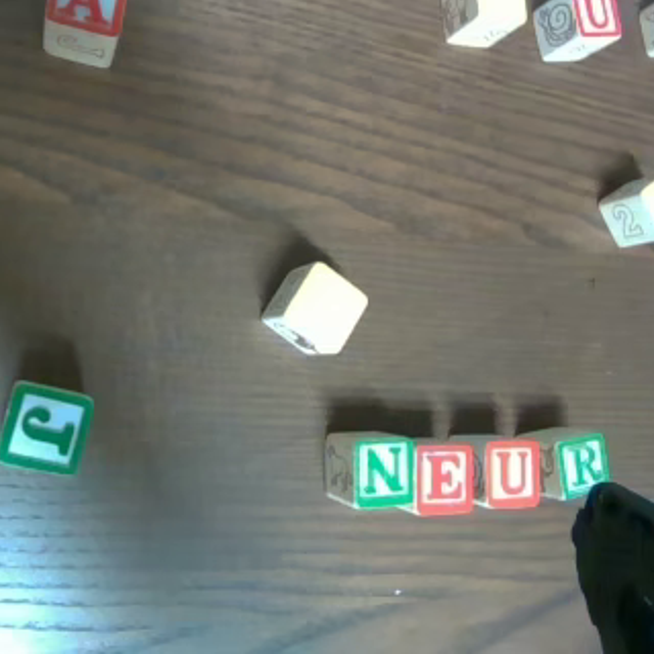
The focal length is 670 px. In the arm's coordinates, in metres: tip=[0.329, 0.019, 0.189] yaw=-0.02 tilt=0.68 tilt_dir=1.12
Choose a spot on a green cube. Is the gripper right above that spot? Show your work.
Green cube: pixel (48, 417)
Spot straight below the gripper: (90, 430)
Offset right in the picture: about -0.019 m
Offset up in the picture: about 0.007 m
Picture right, in the arm's axes = (cos(yaw), sin(yaw)) = (cos(-0.02), sin(-0.02)) = (1.000, -0.020)
Picture up, in the arm's axes = (-sin(yaw), cos(yaw)) = (0.020, 1.000)
Move = offset right * picture right + offset up * picture up = -0.019 * (1.000, -0.020) + 0.007 * (0.020, 1.000) = (-0.019, 0.007) m
New position = tip + move = (0.329, 0.019) + (-0.019, 0.007) = (0.310, 0.026) m
Length of the move = sqrt((-0.019)^2 + 0.007^2) = 0.02025 m
Lined up (within 0.02 m)? 0.02025 >= 0.02, so no
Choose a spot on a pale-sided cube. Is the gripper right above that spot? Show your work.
Pale-sided cube: pixel (483, 1)
Spot straight below the gripper: (90, 430)
Offset right in the picture: about 0.180 m
Offset up in the picture: about 0.214 m
Picture right, in the arm's axes = (cos(yaw), sin(yaw)) = (cos(-0.02), sin(-0.02)) = (1.000, -0.020)
Picture up, in the arm's axes = (-sin(yaw), cos(yaw)) = (0.020, 1.000)
Move = offset right * picture right + offset up * picture up = 0.180 * (1.000, -0.020) + 0.214 * (0.020, 1.000) = (0.184, 0.210) m
New position = tip + move = (0.329, 0.019) + (0.184, 0.210) = (0.513, 0.229) m
Length of the move = sqrt(0.184^2 + 0.210^2) = 0.279 m
Lined up (within 0.02 m)? 0.279 >= 0.02, so no
